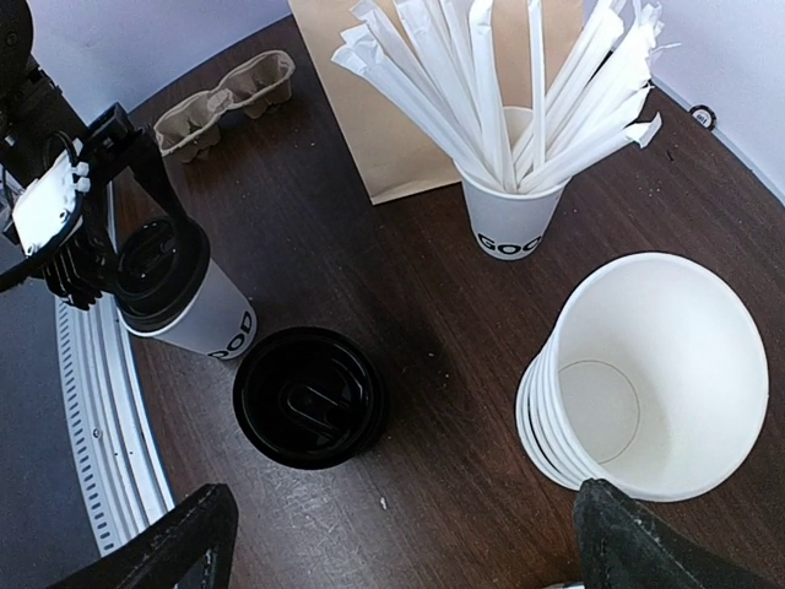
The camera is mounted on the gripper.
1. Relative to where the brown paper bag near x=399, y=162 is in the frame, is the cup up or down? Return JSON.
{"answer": "down"}
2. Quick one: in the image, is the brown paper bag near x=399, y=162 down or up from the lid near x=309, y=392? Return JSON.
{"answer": "up"}
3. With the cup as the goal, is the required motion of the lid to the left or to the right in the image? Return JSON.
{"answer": "right"}
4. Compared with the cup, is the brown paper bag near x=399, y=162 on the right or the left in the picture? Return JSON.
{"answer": "left"}
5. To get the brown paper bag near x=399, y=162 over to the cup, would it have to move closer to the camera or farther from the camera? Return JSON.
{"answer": "closer"}
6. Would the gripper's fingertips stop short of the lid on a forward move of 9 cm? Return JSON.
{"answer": true}
